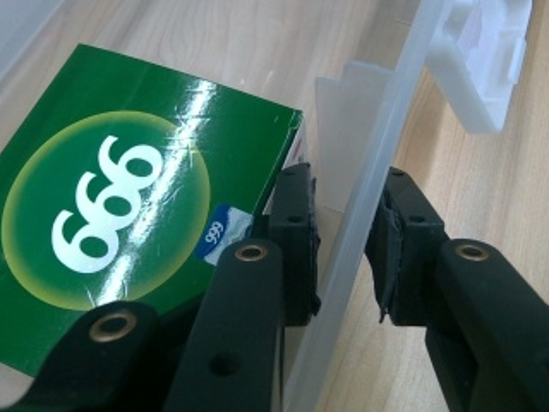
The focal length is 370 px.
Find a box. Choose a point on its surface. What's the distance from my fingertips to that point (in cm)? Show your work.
Where the fingertips would meet: pixel (349, 212), depth ≈ 11.2 cm
Box: pixel (129, 179), depth ≈ 9.9 cm
Forward = object depth − fingertip depth = 9.9 − 11.2 = -1.3 cm
Right of the fingertips ≈ -5.9 cm
Down from the fingertips ≈ -0.9 cm
Total distance = √(forward² + right² + down²) = √((-1.3)² + (-5.9)² + (-0.9)²) = 6.1 cm
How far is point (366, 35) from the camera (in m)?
0.212
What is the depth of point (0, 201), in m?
0.098
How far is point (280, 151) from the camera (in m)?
0.100
